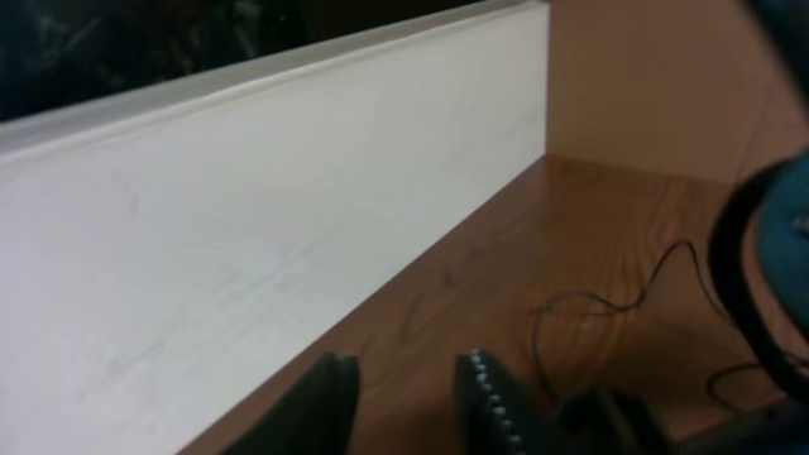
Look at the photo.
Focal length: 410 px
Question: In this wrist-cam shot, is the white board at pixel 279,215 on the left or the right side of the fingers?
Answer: Hmm, left.

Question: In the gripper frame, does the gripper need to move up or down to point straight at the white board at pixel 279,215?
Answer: You'd move down.

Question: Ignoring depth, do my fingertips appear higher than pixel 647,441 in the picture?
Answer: Yes.

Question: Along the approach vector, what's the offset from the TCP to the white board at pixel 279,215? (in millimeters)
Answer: Roughly 395 mm ahead of the tips.

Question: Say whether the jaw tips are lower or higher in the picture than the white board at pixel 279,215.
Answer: The jaw tips are lower in the picture.

